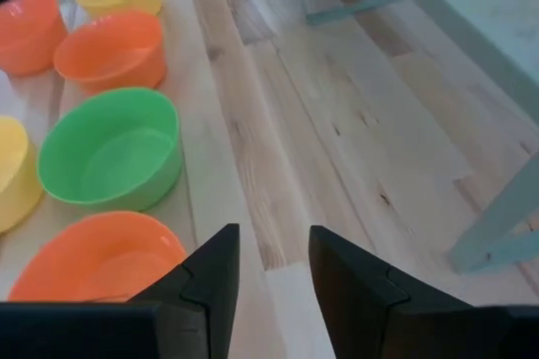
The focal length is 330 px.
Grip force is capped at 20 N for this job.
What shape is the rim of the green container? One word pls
Round
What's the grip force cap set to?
20 N
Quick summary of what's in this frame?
A gripper's dark fingers point over a wood-plank surface with colorful bowls on the left and pale blue-green parts on the right.
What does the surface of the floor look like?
It has pale wood-grain planks with some darker streaks and knots.
How far do the arm's fingertips sit from the red-orange bowl located at (99,261)?
180 millimeters
